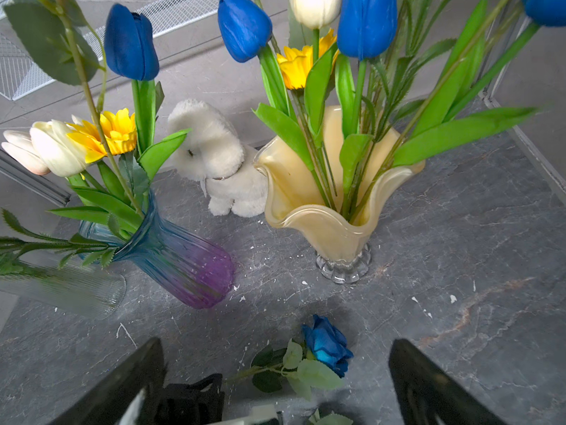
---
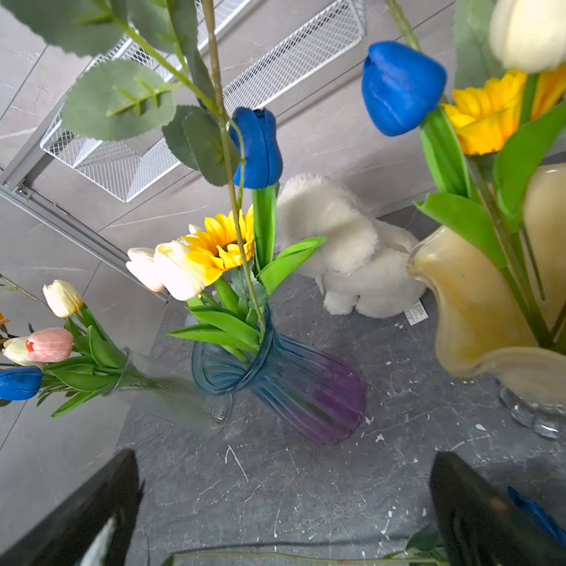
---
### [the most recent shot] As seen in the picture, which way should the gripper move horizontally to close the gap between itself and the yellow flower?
right

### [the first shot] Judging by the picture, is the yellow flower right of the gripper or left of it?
left

